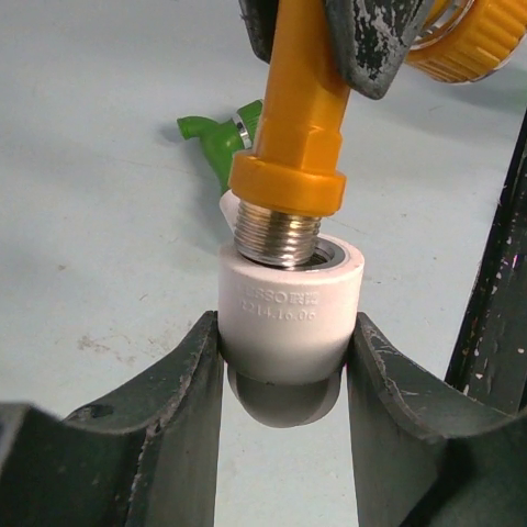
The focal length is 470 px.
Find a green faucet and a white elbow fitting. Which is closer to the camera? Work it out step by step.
Green faucet: at (227, 136), depth ≈ 40.4 cm
White elbow fitting: at (286, 310), depth ≈ 11.0 cm
Compare the depths: 11.0 < 40.4
Closer: white elbow fitting
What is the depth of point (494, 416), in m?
0.07
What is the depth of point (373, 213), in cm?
40.4
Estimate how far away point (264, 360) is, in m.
0.12
